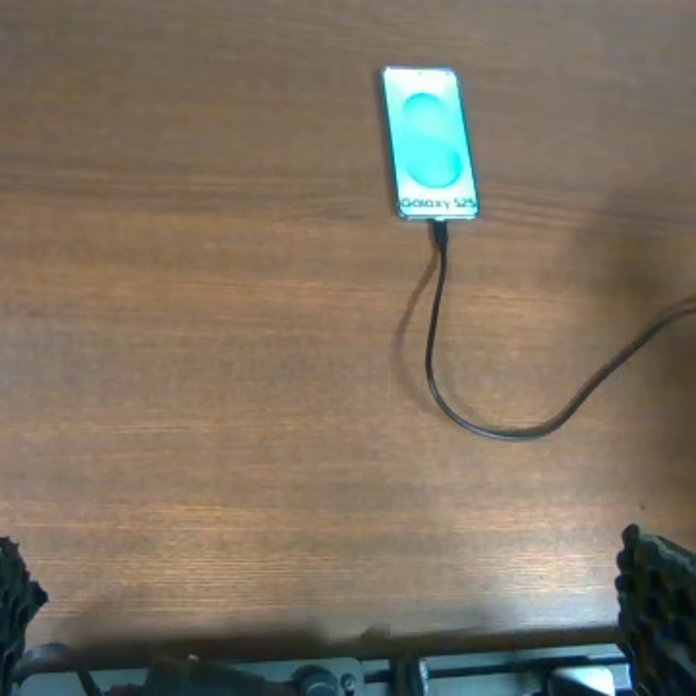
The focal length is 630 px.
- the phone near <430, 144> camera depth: 53.3 centimetres.
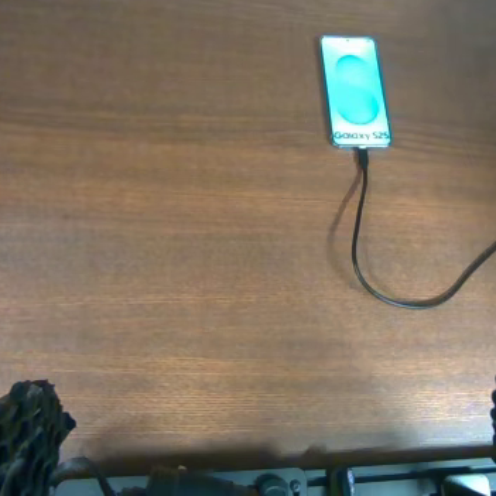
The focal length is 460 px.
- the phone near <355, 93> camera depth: 53.2 centimetres.
